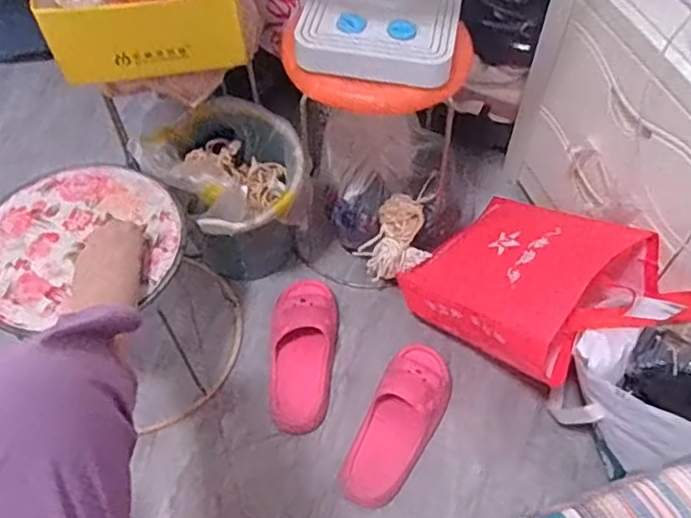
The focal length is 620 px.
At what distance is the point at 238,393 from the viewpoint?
3.495 feet

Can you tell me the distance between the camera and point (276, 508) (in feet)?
3.158

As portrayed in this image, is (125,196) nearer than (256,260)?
Yes

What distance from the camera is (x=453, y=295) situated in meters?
0.999

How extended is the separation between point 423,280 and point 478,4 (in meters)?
0.575

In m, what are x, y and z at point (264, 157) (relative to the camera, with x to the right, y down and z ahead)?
(-0.143, -0.179, 1.111)

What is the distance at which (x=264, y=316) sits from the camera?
1147mm

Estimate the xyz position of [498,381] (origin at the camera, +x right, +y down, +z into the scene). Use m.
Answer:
(0.268, 0.215, 1.084)

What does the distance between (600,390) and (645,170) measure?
347 millimetres

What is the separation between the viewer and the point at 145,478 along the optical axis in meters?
0.974

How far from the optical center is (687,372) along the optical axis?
2.505ft

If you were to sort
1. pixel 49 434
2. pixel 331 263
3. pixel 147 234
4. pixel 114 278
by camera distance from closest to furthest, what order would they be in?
pixel 49 434 → pixel 114 278 → pixel 147 234 → pixel 331 263

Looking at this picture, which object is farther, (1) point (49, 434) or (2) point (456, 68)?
(2) point (456, 68)

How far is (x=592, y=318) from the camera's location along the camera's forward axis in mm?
912

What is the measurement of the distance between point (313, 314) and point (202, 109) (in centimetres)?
40.5

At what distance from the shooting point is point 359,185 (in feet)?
3.747

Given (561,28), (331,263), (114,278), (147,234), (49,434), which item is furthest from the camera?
(331,263)

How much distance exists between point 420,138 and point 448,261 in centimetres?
33.1

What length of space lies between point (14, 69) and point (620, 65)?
1436 millimetres

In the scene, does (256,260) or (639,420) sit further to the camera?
(256,260)

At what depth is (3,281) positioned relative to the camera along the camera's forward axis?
860mm

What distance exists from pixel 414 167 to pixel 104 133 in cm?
72.3

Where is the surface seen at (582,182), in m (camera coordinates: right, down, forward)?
(0.422, -0.136, 1.093)
